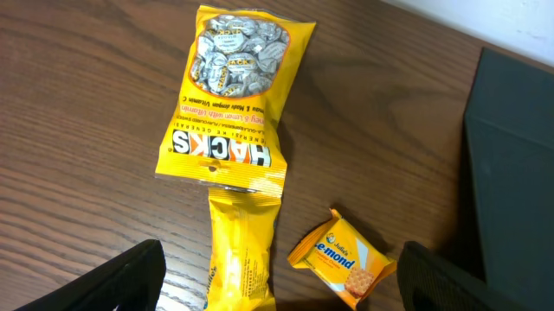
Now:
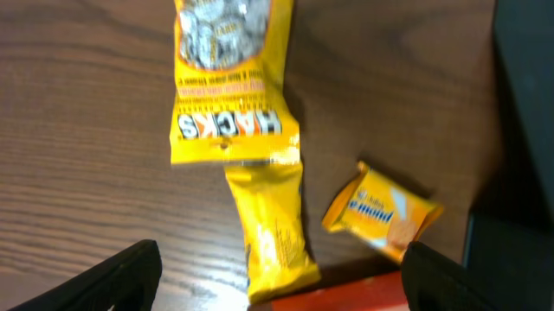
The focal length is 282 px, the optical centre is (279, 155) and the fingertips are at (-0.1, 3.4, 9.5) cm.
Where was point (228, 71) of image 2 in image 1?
[232, 100]
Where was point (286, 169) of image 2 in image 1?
[266, 201]
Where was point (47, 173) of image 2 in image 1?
[20, 155]
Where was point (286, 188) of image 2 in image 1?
[263, 220]
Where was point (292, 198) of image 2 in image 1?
[266, 230]
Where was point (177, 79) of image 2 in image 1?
[182, 96]
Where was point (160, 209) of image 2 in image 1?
[132, 215]
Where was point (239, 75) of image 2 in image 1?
[242, 106]
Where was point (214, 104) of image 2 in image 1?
[212, 128]
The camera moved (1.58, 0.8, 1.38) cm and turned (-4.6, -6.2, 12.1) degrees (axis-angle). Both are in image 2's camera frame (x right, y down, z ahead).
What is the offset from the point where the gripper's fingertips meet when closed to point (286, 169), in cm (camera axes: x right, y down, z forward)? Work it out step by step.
Match in image 1: (266, 201)
Lens distortion: small
Corrected for the turn = (266, 201) rotated by (4.6, 6.2, -12.1) degrees = (304, 177)
Parallax in x = 304 − 286 = 18 px
Pixels from centre = 304 − 279 = 25 px
Depth = (focal length × move right − pixels from centre × move ahead) / parallax = (282 × 1.58 − 25 × 1.38) / 18 = (445.56 − 34.5) / 18 = 411.06 / 18 = 22.8 cm
Right of the camera = (x − centre x) × depth / focal length = (286 − 279) × 22.8 / 282 = 0.6 cm
Down from the camera = (y − centre y) × depth / focal length = (169 − 155) × 22.8 / 282 = 1.1 cm
Offset = (right, down, depth) − fingertips = (0.6, 1.1, 22.8) − (-0.1, 3.4, 9.5) = (0.7, -2.3, 13.3) cm
Between the fingers? no
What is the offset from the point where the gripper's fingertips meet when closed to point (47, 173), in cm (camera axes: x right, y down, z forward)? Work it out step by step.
Match in image 1: (20, 155)
Lens distortion: small
Corrected for the turn = (20, 155) rotated by (4.6, 6.2, -12.1) degrees = (75, 180)
Parallax in x = 75 − 47 = 28 px
Pixels from centre = 75 − 279 = -204 px
Depth = (focal length × move right − pixels from centre × move ahead) / parallax = (282 × 1.58 − (-204) × 1.38) / 28 = (445.56 − (-281.52)) / 28 = 727.08 / 28 = 26.0 cm
Right of the camera ≈ -21.7 cm
Down from the camera ≈ 1.6 cm
Offset = (right, down, depth) − fingertips = (-21.7, 1.6, 26.0) − (-0.1, 3.4, 9.5) = (-21.6, -1.8, 16.5) cm
Between the fingers? no
